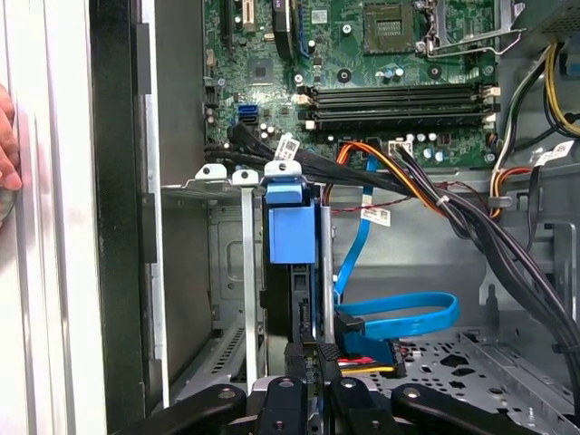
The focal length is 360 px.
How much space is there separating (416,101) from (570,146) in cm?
11.2

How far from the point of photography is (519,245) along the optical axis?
0.733 feet

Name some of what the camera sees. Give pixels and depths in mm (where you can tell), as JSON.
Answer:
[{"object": "metal drive cage", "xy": [209, 186], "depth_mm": 186}, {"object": "disk", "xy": [293, 230], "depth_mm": 169}, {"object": "blue data cable", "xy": [408, 325]}, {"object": "motherboard", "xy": [362, 54], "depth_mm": 303}]

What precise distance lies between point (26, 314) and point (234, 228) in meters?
0.23

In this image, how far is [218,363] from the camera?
0.24m

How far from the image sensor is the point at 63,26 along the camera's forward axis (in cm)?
33.9

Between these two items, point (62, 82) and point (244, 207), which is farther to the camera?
point (62, 82)

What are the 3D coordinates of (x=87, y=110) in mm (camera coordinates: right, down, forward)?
(-191, -106, 340)

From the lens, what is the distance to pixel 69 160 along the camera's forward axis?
1.124 ft

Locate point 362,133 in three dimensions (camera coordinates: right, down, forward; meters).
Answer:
(0.062, -0.072, 0.297)

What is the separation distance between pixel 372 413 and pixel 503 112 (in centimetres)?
30.1

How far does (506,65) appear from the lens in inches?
11.99

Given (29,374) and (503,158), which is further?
(29,374)

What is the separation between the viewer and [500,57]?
0.30m

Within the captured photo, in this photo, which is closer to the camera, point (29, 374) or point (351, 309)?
point (351, 309)

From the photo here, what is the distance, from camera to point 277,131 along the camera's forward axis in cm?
30.7

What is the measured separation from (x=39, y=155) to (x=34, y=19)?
13.0 cm

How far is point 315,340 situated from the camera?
174 millimetres
